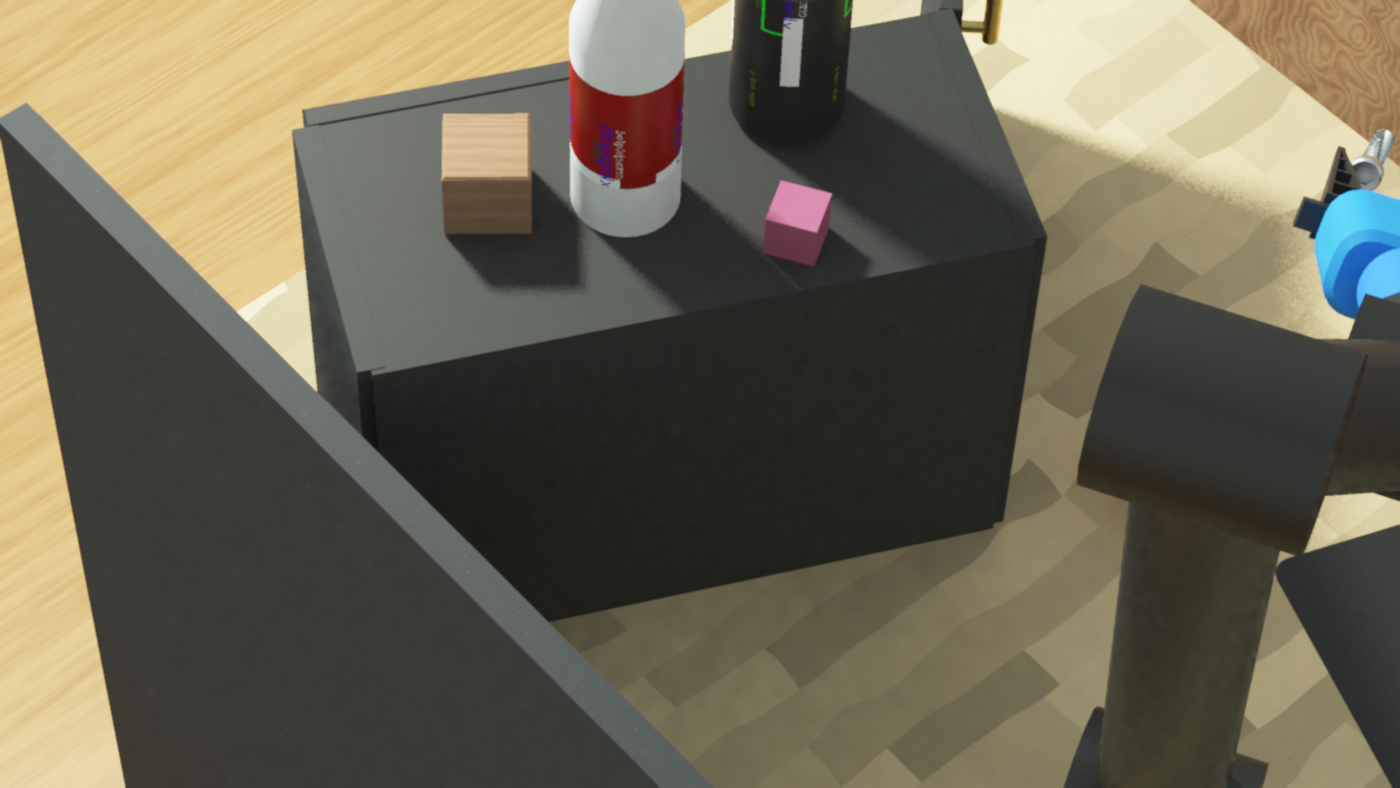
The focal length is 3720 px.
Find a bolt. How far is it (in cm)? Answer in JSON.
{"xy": [1373, 160], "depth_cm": 193.8}
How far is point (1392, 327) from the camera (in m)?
1.65
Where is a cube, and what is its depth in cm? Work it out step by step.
Location: (486, 173)
Edge pixels: (486, 114), (486, 233)
Size in pixels = 233 - 114 = 119 px
Real size ≈ 6.4 cm
Distance = focal length · real size / size in pixels = 3720 · 6.4 / 119 = 200.1 cm
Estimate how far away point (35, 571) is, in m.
2.97
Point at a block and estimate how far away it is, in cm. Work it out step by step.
Location: (797, 223)
Edge pixels: (788, 258), (806, 187)
Size in pixels = √((806 - 788)² + (258 - 187)²) = 73 px
Real size ≈ 3.9 cm
Distance = focal length · real size / size in pixels = 3720 · 3.9 / 73 = 198.7 cm
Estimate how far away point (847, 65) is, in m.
2.03
